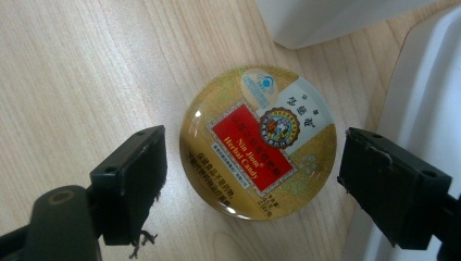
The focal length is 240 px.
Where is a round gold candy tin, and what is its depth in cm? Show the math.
Location: (258, 137)
Edge pixels: (179, 143), (335, 143)
Span in pixels = 335 - 179 = 156 px
True span ≈ 6.9 cm
Depth = focal length * true span / span in pixels = 240 * 6.9 / 156 = 10.6 cm
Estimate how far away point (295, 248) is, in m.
0.134
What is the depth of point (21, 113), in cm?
12.5
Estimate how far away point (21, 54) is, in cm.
12.3
